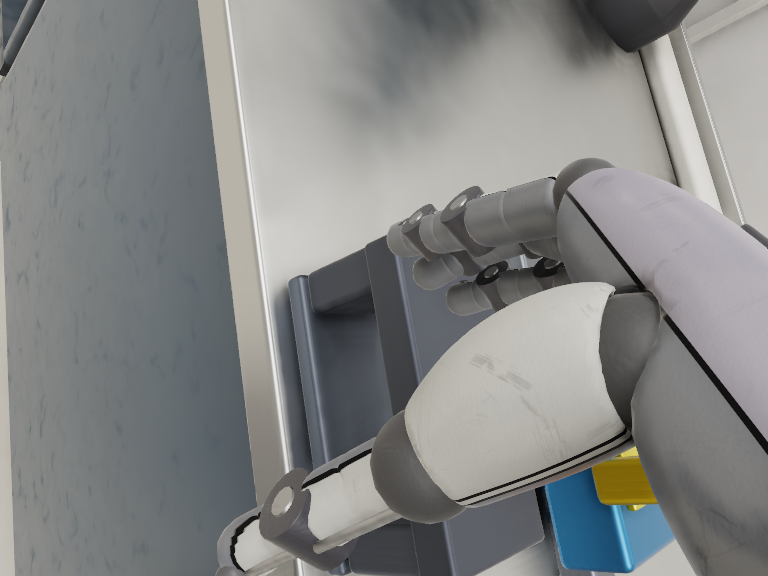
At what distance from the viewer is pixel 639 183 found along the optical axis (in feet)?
0.33

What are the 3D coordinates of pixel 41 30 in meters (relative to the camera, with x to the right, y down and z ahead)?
(-0.469, -0.353, 0.814)

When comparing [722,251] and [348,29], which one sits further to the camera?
[348,29]

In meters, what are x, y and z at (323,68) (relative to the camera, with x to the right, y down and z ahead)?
(-0.038, -0.138, 0.372)

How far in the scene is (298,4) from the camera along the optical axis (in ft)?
1.22

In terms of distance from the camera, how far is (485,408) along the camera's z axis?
0.08m

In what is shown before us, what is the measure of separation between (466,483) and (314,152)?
28.6 cm

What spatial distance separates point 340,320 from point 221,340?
0.578 feet

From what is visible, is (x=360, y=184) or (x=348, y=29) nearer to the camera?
(x=360, y=184)

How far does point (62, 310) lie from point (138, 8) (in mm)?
360

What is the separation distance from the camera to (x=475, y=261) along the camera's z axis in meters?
0.18

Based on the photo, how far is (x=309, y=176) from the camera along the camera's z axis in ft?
1.11

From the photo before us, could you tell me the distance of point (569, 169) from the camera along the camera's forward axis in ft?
0.39

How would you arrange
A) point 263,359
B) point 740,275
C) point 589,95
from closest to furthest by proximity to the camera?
1. point 740,275
2. point 263,359
3. point 589,95

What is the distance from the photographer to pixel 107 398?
0.61 meters

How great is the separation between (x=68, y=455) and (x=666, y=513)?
2.464ft

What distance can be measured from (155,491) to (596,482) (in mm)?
381

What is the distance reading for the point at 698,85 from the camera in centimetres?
88.4

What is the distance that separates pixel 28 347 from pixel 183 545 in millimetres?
476

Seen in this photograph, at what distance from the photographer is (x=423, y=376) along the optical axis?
0.24 m

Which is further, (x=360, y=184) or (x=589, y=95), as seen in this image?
(x=589, y=95)

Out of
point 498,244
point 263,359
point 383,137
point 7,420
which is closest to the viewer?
point 498,244

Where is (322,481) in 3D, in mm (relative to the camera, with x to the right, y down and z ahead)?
(-11, 35, 107)
